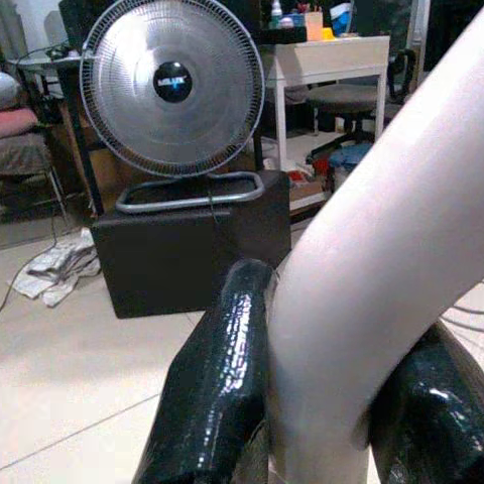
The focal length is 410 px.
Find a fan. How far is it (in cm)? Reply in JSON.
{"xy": [173, 86], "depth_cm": 92.0}
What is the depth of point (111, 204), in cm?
117.7
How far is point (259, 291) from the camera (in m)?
0.068
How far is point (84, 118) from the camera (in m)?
1.033
